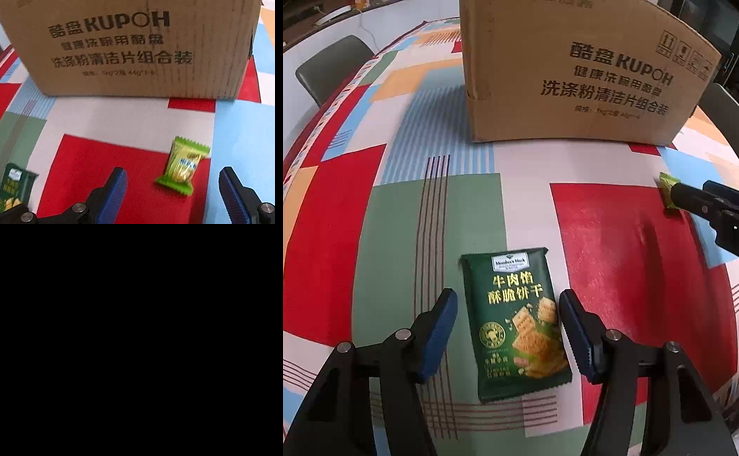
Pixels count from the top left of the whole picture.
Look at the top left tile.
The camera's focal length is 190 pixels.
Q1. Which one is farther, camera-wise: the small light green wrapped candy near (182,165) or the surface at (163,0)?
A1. the small light green wrapped candy near (182,165)

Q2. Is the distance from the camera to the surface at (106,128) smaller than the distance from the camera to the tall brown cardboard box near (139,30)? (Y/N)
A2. N

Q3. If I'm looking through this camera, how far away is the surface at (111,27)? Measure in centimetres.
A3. 13.1 centimetres

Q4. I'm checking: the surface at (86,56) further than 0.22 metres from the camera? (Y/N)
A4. N

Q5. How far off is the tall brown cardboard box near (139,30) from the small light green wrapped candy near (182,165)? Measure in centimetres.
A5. 10.5 centimetres

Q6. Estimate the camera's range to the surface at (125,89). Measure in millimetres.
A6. 189 millimetres

